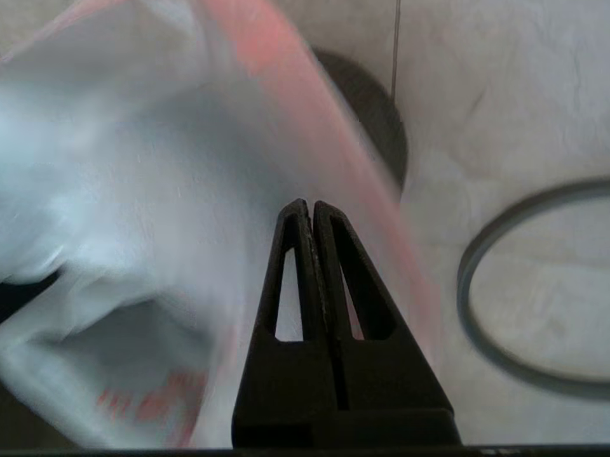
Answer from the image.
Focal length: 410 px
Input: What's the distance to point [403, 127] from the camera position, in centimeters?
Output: The depth is 38.9 cm.
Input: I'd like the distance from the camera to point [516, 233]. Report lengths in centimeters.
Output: 40.7 cm.
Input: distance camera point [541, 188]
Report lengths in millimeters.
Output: It's about 382 mm away.
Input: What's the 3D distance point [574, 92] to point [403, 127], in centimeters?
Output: Best guess: 13.5 cm.
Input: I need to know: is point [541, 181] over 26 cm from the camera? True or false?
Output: True
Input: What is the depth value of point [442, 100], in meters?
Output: That's 0.372 m.
